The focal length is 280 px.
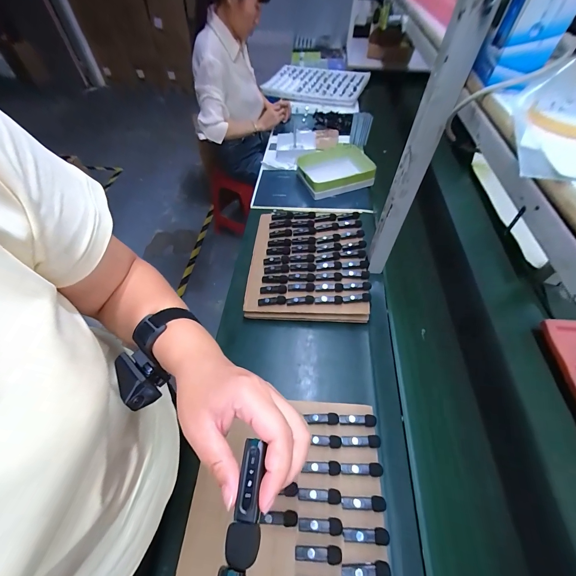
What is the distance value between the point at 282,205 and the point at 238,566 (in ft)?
2.991

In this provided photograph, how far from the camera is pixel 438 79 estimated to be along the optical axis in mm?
384

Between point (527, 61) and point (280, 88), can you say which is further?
point (280, 88)

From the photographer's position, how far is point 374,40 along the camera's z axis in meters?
1.481

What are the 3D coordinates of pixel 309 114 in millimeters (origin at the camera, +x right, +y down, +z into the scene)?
(103, -834, 1331)

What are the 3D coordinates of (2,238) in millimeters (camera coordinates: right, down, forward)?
(-168, -29, 163)

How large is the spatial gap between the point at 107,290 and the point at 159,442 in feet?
0.664

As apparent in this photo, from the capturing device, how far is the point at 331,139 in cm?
118.5

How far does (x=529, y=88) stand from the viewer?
32.1 centimetres

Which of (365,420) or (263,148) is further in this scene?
(263,148)

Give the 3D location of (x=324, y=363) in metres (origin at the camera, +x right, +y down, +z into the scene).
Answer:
(0.080, 0.167, 0.613)

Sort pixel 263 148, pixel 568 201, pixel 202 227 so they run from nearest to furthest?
pixel 568 201
pixel 263 148
pixel 202 227

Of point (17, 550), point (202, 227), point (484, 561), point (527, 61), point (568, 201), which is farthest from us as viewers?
point (202, 227)

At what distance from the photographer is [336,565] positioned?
38.3 cm

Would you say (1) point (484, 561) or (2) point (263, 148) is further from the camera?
(2) point (263, 148)

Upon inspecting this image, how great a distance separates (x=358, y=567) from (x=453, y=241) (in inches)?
27.76

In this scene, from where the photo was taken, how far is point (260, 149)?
1.453 m

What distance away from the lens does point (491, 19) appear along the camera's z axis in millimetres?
327

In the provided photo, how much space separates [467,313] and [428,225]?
40.1cm

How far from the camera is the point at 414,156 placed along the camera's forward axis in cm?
48.5

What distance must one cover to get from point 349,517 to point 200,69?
4.786 feet

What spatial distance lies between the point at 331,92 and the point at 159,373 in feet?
5.238

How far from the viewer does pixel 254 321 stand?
68.7cm
